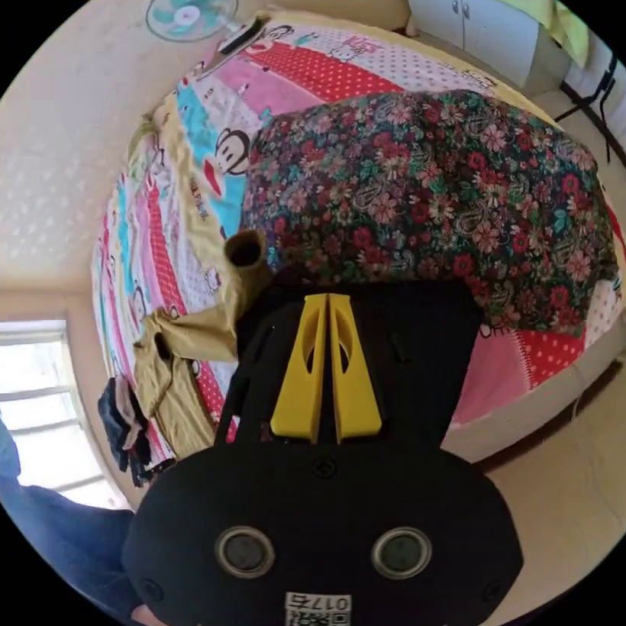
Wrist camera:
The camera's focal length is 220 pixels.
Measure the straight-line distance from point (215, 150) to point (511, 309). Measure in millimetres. 647 mm
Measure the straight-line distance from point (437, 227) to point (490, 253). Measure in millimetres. 67 mm
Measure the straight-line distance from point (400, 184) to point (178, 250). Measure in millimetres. 532 mm
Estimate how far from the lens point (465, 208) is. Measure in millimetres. 180 mm
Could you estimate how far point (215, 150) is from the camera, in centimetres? 40.2 cm
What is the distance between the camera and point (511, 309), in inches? 7.0 in
